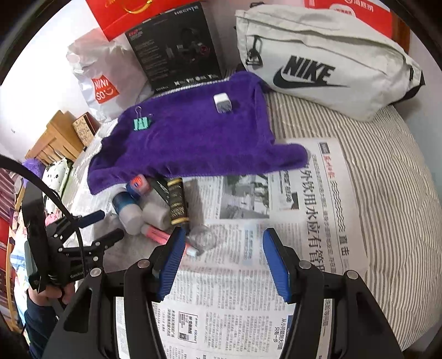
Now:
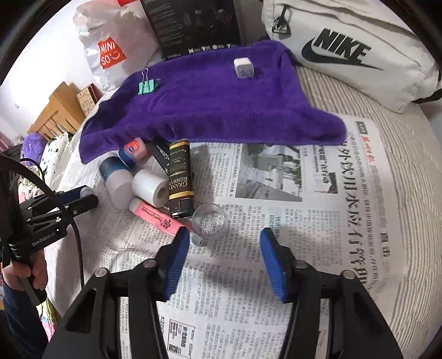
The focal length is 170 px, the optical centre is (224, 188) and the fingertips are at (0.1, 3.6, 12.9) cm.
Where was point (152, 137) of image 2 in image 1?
[152, 174]
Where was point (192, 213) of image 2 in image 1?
[189, 232]
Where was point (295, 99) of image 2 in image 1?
[264, 135]
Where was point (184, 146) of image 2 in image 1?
[179, 183]
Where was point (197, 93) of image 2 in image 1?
[186, 130]
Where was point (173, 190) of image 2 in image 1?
[174, 217]
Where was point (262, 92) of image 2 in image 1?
[239, 126]
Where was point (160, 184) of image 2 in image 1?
[164, 213]
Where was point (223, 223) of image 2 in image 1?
[212, 238]
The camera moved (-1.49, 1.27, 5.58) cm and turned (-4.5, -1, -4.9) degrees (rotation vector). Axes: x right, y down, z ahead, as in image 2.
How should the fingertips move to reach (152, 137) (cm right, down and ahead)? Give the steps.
Same point in image 1: (152, 174)
Lens distortion: too large to triangulate
Depth by eye ≈ 19.3 cm
Right of the camera ≈ -9.0 cm
Down from the camera ≈ -6.3 cm
From the fingertips = (right, down, depth) − fingertips = (-9.0, -6.3, 19.3) − (0.1, 3.6, 12.9) = (-9.1, -9.9, 6.4) cm
Between the fingers? no
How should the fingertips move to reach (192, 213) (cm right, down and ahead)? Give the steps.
Same point in image 1: (189, 232)
Lens distortion: small
Without the rotation = (189, 232) rotated by (4.5, 1, 4.9) degrees = (190, 215)
Shift in x = 190 − 192 = -2 px, too small to triangulate
Depth by eye ≈ 13.7 cm
Right of the camera = (x − centre x) × depth / focal length = (192 − 224) × 13.7 / 170 = -2.6 cm
Down from the camera = (y − centre y) × depth / focal length = (213 − 188) × 13.7 / 170 = 2.0 cm
From the fingertips = (right, down, depth) − fingertips = (-2.6, 2.0, 13.7) − (0.1, 3.6, 12.9) = (-2.7, -1.6, 0.8) cm
Between the fingers? maybe
